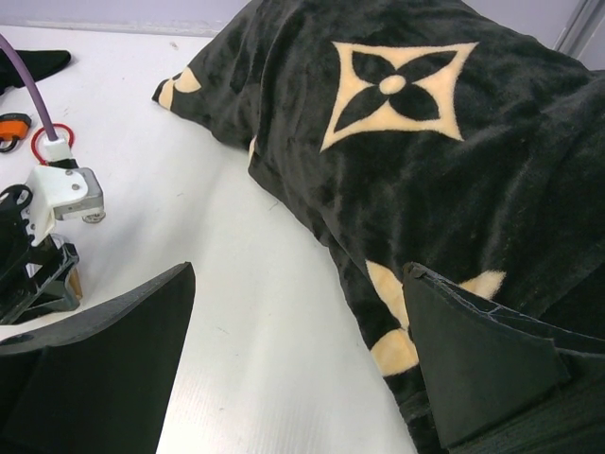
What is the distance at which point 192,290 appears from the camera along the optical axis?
0.488 ft

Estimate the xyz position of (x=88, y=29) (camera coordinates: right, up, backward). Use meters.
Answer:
(-0.451, 0.418, -0.769)

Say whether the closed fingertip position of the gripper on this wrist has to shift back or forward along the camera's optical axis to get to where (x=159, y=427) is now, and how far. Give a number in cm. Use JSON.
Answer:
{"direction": "back", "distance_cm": 3.6}

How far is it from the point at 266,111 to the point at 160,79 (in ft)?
1.166

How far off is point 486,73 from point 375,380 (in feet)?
0.997

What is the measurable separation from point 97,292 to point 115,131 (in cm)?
28.5

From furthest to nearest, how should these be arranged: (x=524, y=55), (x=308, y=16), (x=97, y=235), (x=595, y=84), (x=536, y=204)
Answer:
1. (x=97, y=235)
2. (x=308, y=16)
3. (x=524, y=55)
4. (x=595, y=84)
5. (x=536, y=204)

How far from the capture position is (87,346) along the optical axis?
0.244 ft

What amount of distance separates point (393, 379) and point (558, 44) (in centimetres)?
64.4

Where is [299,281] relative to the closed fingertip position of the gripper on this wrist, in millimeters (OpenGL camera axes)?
(-2, -46, -290)

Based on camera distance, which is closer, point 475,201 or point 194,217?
point 475,201

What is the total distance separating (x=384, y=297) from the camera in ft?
1.069

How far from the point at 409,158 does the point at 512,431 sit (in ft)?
0.819

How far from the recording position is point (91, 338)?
3.01 inches

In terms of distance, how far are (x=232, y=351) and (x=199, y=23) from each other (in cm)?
64.1

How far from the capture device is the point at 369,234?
32.4cm

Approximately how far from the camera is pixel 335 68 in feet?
1.151

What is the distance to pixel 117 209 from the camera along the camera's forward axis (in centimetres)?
51.0

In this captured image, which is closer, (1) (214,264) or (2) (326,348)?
(2) (326,348)

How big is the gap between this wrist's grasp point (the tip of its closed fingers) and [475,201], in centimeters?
18.3

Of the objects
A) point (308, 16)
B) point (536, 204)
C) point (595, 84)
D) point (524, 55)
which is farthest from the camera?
point (308, 16)

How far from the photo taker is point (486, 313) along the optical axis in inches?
3.66

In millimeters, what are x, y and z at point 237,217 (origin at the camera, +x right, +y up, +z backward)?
(-86, 15, -494)

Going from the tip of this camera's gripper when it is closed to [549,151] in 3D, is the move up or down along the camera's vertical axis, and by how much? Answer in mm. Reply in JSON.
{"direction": "up", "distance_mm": 71}

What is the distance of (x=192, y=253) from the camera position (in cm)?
46.8

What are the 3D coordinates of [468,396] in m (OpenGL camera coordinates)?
(0.042, -0.043, -0.092)

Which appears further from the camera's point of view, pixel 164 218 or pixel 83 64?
pixel 83 64
